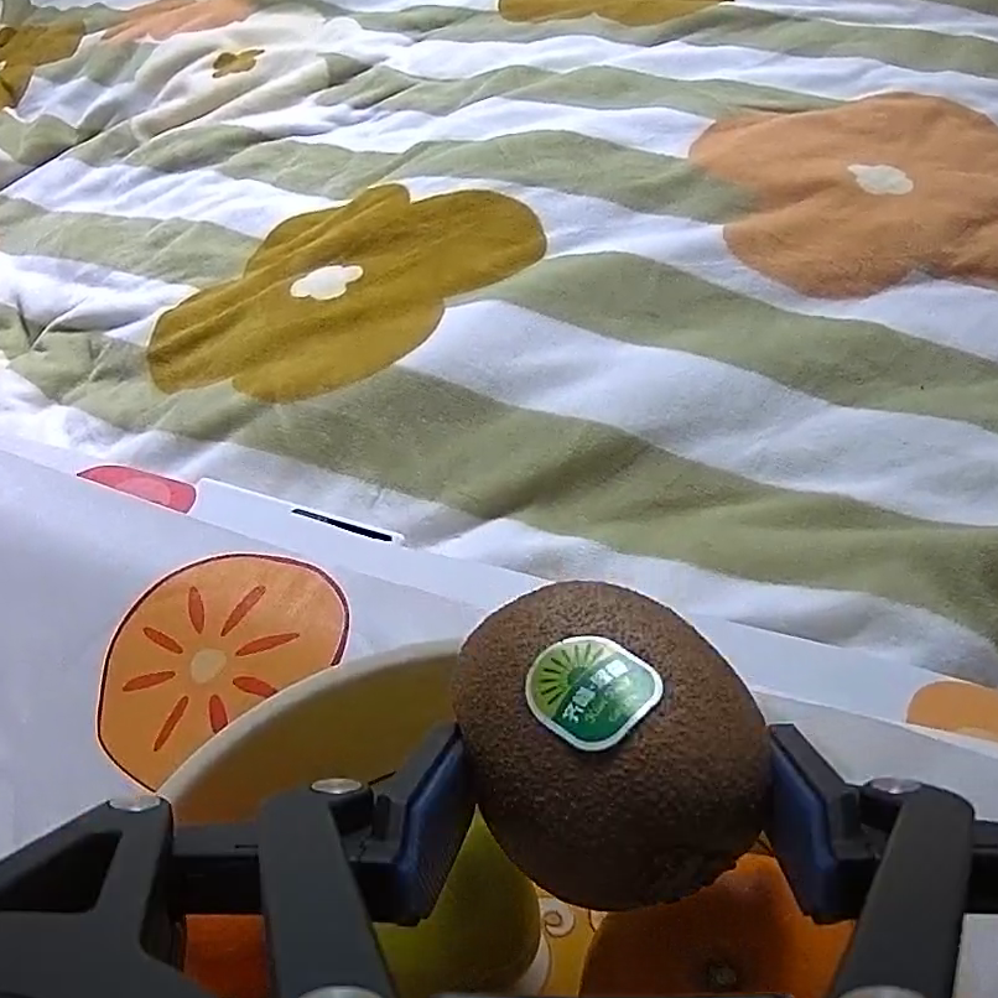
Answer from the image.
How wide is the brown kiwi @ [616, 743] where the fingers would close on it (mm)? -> 41mm
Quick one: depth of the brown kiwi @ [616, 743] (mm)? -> 121mm
